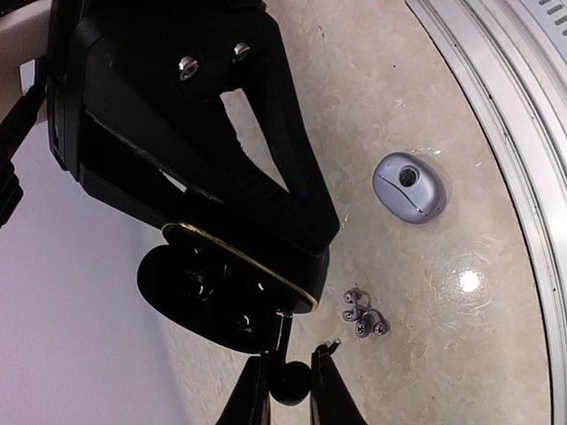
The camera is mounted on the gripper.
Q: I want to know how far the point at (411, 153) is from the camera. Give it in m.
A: 0.248 meters
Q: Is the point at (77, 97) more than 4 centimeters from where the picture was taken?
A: yes
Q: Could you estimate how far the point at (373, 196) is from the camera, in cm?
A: 27.7 centimeters
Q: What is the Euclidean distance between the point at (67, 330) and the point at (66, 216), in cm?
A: 26.8 centimeters
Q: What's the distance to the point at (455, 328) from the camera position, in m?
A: 0.219 meters
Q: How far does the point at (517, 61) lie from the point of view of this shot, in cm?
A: 17.2 centimeters
